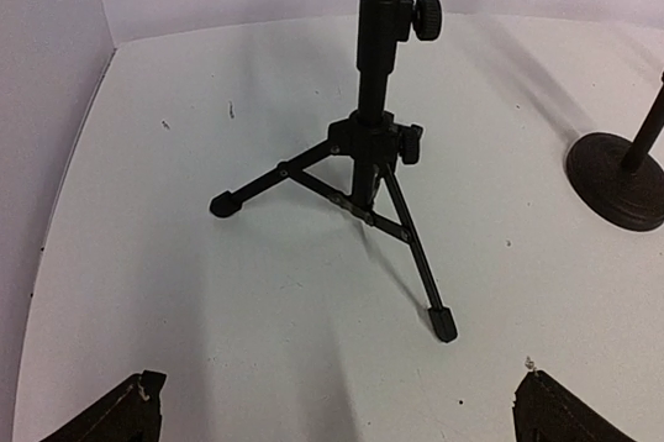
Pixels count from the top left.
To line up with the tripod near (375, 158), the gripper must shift right.
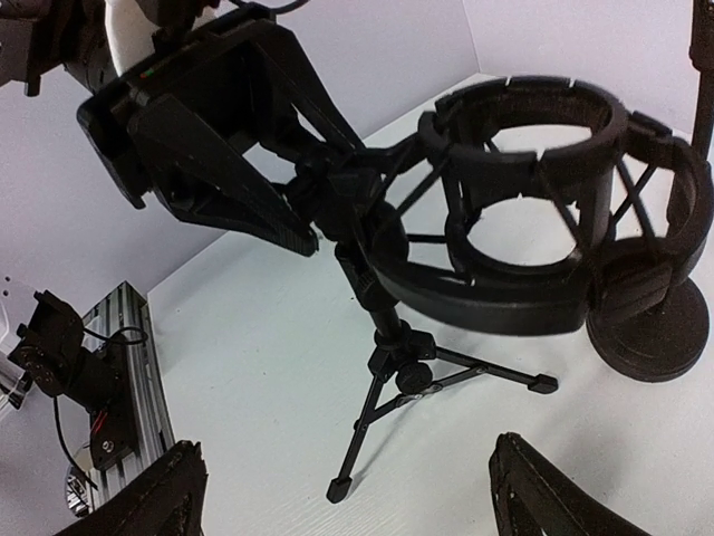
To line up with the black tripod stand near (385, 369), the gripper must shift right.
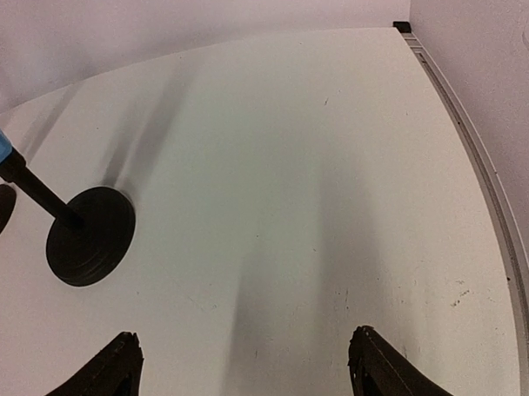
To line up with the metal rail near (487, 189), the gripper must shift right.
